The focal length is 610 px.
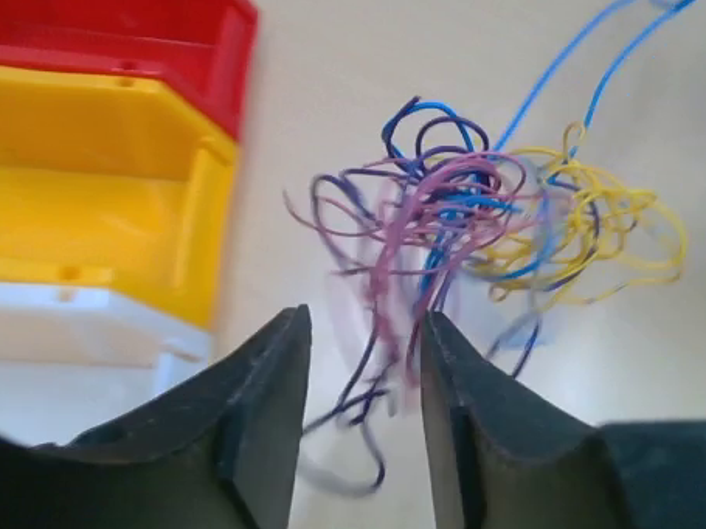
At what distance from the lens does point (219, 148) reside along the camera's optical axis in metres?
0.35

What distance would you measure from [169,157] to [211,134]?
0.03 m

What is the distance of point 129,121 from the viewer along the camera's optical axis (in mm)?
336

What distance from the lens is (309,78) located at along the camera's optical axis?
439mm

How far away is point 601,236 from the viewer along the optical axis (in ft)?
1.32

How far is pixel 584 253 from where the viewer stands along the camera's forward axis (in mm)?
392

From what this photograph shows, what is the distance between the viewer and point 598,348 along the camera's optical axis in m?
0.36

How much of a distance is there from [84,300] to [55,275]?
0.057 ft

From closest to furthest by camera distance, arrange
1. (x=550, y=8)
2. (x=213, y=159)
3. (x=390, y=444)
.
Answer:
(x=390, y=444) < (x=213, y=159) < (x=550, y=8)

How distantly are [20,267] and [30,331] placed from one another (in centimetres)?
3.6

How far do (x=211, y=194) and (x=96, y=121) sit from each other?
0.07 m

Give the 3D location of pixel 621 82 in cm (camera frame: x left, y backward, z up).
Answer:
(-21.7, -47.5, 14.7)

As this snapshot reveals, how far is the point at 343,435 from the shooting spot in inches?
12.76

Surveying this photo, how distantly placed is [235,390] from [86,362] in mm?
258

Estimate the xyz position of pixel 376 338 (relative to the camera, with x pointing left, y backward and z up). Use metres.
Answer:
(-0.014, -0.351, -0.043)

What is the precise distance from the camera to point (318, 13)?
0.47m

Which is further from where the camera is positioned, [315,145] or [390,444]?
[315,145]

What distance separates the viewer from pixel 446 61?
1.519 ft

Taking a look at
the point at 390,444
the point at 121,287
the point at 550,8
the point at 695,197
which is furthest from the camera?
the point at 550,8

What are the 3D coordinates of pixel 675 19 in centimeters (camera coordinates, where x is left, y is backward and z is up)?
(-29.0, -52.1, 22.0)

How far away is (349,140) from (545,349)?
324 mm

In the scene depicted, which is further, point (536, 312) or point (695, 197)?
point (695, 197)
